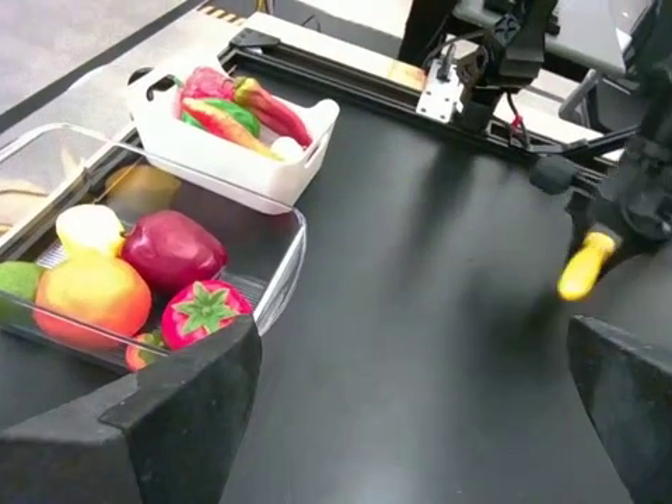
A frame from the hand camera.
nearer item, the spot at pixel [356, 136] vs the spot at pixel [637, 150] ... the spot at pixel [637, 150]
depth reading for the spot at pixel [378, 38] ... 2678 millimeters
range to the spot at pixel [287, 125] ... 541 millimeters
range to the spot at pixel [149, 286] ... 392 millimeters
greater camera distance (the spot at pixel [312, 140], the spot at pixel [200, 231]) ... the spot at pixel [312, 140]
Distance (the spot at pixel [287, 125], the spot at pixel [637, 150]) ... 367 millimeters
